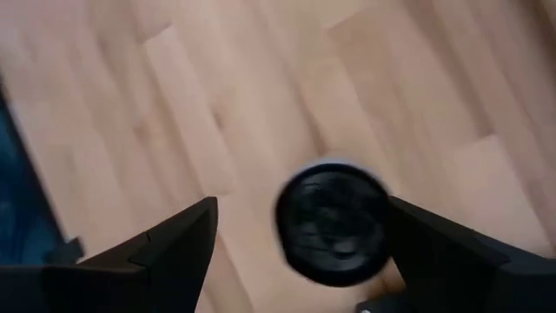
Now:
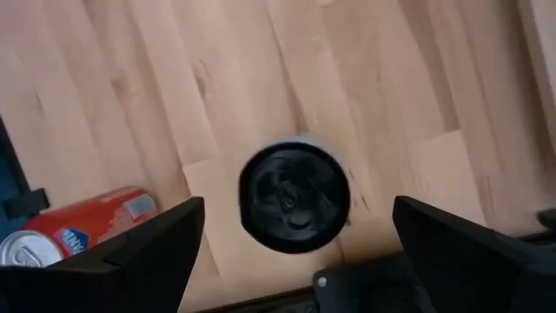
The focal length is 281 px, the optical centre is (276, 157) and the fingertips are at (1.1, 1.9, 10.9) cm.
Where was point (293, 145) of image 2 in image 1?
[326, 168]
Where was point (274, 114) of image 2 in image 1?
[294, 140]
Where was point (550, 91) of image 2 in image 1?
out of view
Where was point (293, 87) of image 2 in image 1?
[310, 111]
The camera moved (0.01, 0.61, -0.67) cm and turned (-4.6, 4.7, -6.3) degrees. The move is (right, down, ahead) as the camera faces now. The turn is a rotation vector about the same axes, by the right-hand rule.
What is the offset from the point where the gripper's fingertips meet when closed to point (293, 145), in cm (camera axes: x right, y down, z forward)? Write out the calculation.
In image 1: (326, 168)
Lens distortion: small
With the camera's turn undone = (326, 168) rotated by (4.6, -4.7, 6.3) degrees = (302, 150)
Disparity in x = 302 - 293 = 9 px, too small to triangulate
Depth ~ 12.9 cm
Right of the camera = (x - centre x) * depth / focal length = (293 - 276) * 12.9 / 281 = 0.8 cm
Down from the camera = (y - centre y) * depth / focal length = (145 - 157) * 12.9 / 281 = -0.6 cm
From the fingertips = (right, down, depth) - fingertips = (0.8, -0.6, 12.9) - (1.1, 1.9, 10.9) = (-0.3, -2.5, 2.0) cm
Between the fingers? no
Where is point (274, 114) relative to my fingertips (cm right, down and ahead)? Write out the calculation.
In image 1: (294, 140)
Lens distortion: small
With the camera's turn undone = (294, 140) rotated by (4.6, -4.7, 6.3) degrees = (274, 118)
Disparity in y = 118 - 114 = 4 px, too small to triangulate
Depth ~ 28.3 cm
Right of the camera = (x - centre x) * depth / focal length = (274 - 276) * 28.3 / 281 = -0.2 cm
Down from the camera = (y - centre y) * depth / focal length = (114 - 157) * 28.3 / 281 = -4.3 cm
From the fingertips = (right, down, depth) - fingertips = (-0.2, -4.3, 28.3) - (1.1, 1.9, 10.9) = (-1.3, -6.2, 17.4) cm
Between the fingers? no
